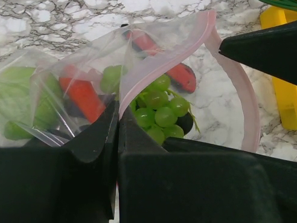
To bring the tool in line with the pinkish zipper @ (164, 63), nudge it right.
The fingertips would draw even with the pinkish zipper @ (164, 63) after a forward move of 0.7in.
